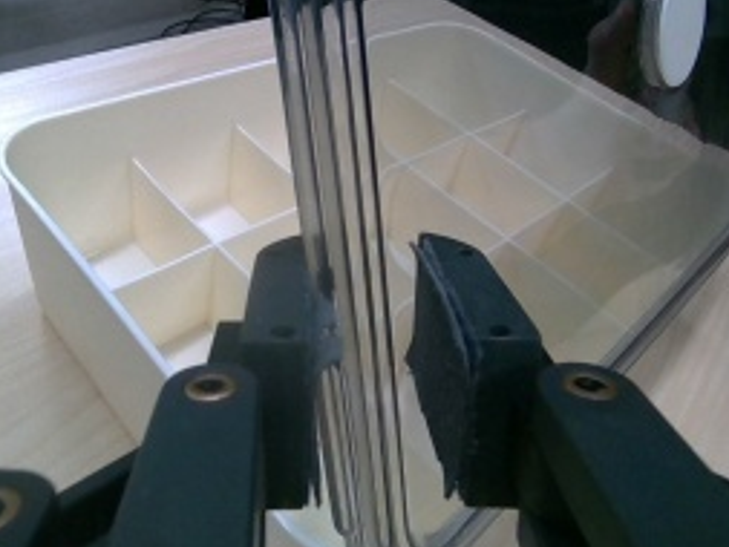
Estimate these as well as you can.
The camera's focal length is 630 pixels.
[request] Compared with the spot at [456, 154], is the spot at [110, 128] closer to the camera?
A) Yes
B) No
[reply] B
[request] Compared with the spot at [557, 439], is the spot at [401, 188] closer to the camera?
A) No
B) Yes
[reply] A
[request] Compared with the spot at [422, 358], is the spot at [450, 15] closer to the camera?
A) Yes
B) No
[reply] B
[request] distance from camera to the spot at [148, 277]?
A) 22.0 cm
B) 12.4 cm
[reply] A
